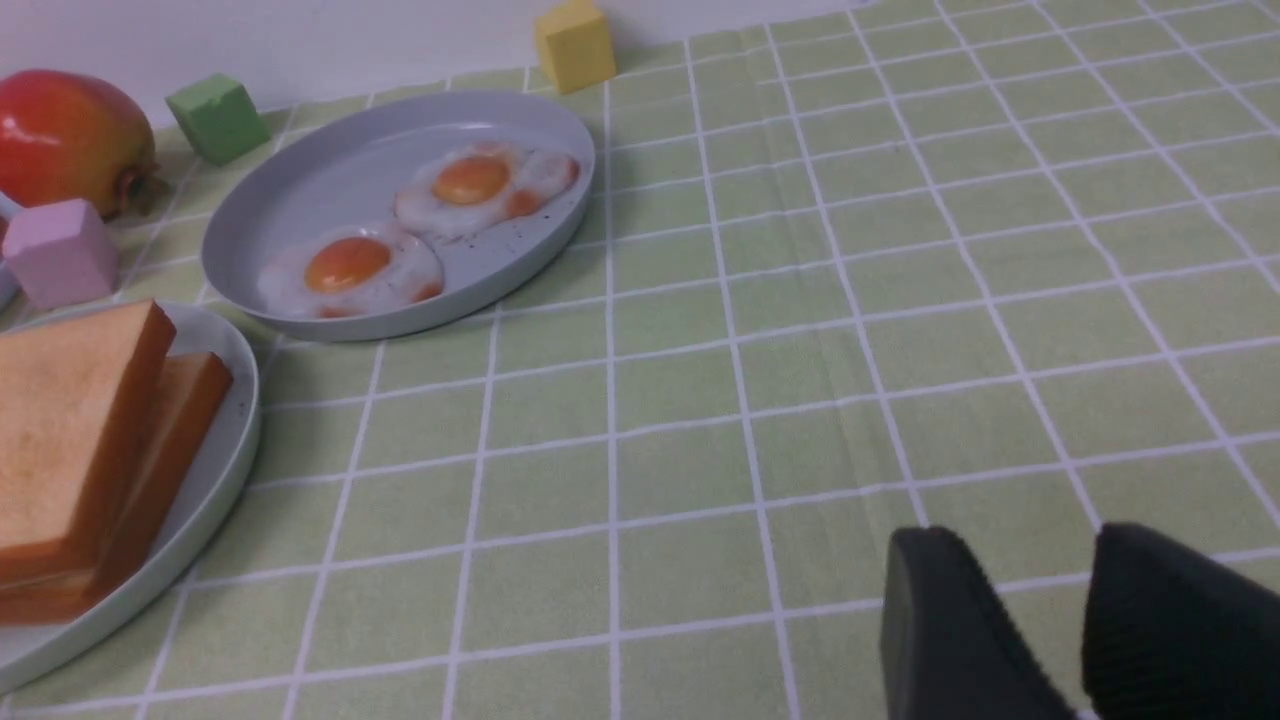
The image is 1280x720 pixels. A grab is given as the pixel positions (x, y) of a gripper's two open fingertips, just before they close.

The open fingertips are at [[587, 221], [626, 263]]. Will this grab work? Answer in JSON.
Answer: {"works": false, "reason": "finger_hits_object"}

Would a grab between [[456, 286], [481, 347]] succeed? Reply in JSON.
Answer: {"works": true}

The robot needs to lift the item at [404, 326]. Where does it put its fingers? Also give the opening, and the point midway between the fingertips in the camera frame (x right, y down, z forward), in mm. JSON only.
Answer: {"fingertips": [[487, 262], [489, 354]], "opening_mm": 61, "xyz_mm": [-71, -29, 375]}

